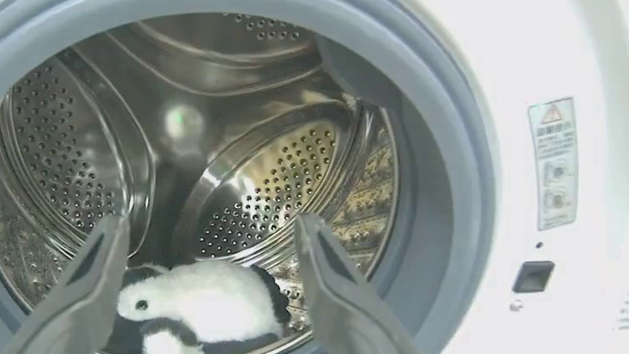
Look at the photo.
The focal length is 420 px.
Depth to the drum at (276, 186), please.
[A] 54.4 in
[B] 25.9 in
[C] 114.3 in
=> [B] 25.9 in
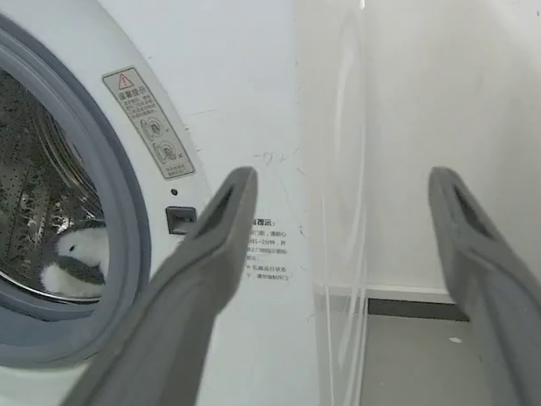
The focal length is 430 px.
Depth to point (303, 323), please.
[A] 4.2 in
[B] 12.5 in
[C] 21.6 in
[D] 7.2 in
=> [B] 12.5 in
